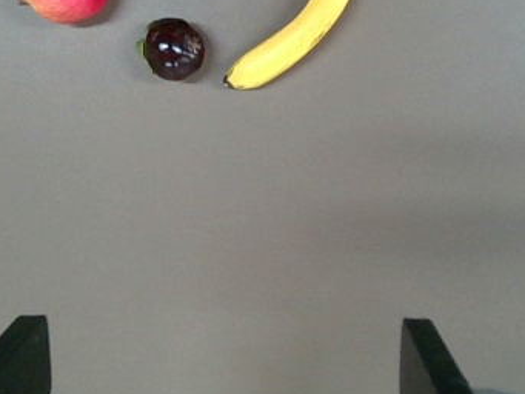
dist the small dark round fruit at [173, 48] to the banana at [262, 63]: 86mm
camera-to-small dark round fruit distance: 566mm
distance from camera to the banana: 578mm
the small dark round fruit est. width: 54mm
